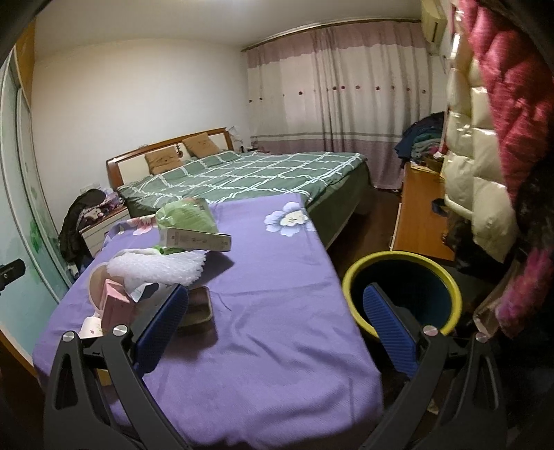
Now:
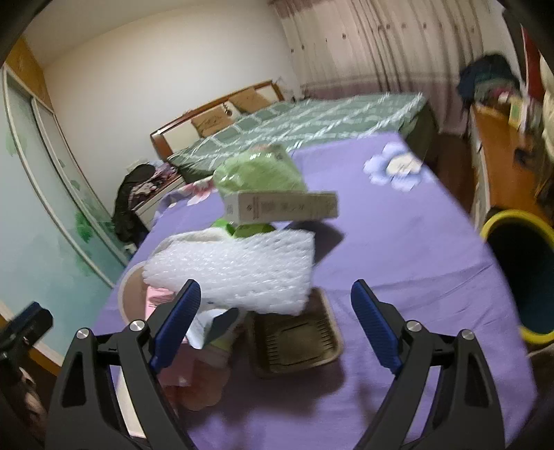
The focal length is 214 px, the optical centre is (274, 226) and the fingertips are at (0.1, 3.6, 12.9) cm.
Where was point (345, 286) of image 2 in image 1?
[225, 291]
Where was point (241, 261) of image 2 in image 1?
[163, 263]
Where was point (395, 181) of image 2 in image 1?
[283, 230]
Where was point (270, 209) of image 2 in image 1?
[185, 240]
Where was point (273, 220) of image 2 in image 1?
[186, 246]
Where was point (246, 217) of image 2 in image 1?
[170, 243]
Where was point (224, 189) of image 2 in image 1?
[161, 225]
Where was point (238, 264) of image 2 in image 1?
[161, 264]
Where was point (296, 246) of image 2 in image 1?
[193, 259]
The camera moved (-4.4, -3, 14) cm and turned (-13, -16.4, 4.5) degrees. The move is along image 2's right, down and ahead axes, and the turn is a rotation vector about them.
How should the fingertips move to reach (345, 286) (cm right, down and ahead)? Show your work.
Match in image 1: (225, 291)
Lens distortion: too large to triangulate
Depth by eye: about 19.3 cm
Right of the camera: about 6.8 cm
Down from the camera: about 5.8 cm
Offset = (right, down, depth) - fingertips = (6.8, 5.8, 19.3) - (0.1, 3.6, 12.9) = (6.7, 2.2, 6.4) cm
Is that point where the fingertips would close? no
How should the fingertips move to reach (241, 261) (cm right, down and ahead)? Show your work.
Match in image 1: (163, 263)
Lens distortion: too large to triangulate
Depth by eye: about 15.6 cm
Right of the camera = (x - centre x) * depth / focal length = (241 - 274) * 15.6 / 214 = -2.4 cm
Down from the camera = (y - centre y) * depth / focal length = (261 - 226) * 15.6 / 214 = 2.6 cm
Offset = (right, down, depth) - fingertips = (-2.4, 2.6, 15.6) - (0.1, 3.6, 12.9) = (-2.5, -1.0, 2.7) cm
Is that point where the fingertips would close? no
